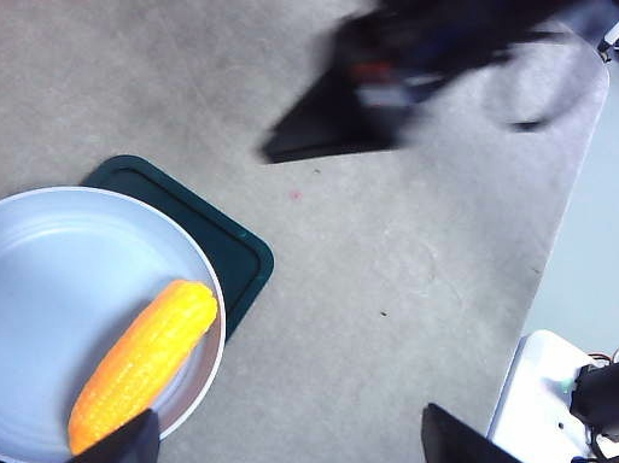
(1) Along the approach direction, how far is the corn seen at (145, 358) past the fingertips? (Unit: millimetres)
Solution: about 221 mm
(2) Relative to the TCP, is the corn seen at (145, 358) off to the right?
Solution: no
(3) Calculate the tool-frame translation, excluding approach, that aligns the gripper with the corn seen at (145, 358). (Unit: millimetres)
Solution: left: 99 mm / down: 100 mm
